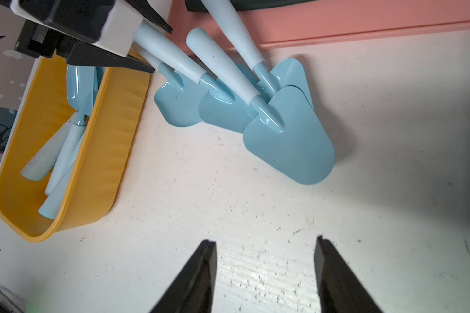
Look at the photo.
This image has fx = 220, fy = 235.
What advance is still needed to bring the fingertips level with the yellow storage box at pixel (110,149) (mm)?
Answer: About 163 millimetres.
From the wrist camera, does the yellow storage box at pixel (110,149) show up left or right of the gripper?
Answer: Left.
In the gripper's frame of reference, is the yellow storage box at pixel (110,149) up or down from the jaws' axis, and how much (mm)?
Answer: 56 millimetres down.
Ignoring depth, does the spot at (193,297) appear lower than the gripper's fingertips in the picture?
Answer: Yes.
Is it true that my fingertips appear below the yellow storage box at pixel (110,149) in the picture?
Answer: Yes.
